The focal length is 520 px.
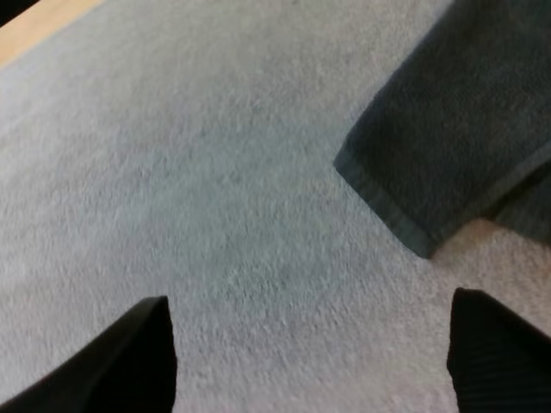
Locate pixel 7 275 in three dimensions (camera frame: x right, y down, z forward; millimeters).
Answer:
(-237, 53, 456)

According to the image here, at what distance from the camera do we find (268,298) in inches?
12.56

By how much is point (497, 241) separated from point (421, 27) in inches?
5.74

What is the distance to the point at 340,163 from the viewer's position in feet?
1.024

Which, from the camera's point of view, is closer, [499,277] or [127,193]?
[499,277]

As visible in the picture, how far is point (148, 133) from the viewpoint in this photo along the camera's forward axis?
415 mm

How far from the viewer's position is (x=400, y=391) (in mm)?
269

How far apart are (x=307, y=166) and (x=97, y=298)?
0.189 m

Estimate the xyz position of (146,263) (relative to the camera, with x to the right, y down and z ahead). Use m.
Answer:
(-0.097, 0.035, 0.377)

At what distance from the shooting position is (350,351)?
28.7 centimetres

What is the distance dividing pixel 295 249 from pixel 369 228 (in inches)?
1.93

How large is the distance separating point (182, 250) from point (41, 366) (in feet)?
0.517

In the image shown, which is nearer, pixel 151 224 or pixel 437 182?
pixel 437 182

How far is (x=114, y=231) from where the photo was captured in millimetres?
402

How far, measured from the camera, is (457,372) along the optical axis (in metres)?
0.113

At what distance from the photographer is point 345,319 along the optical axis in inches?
11.46

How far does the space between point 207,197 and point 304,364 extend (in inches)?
5.33

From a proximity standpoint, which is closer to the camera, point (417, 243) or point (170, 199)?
point (417, 243)

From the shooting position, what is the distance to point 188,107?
0.401 m

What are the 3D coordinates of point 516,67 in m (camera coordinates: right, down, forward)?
(0.122, -0.076, 0.274)

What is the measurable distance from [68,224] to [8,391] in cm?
14.1
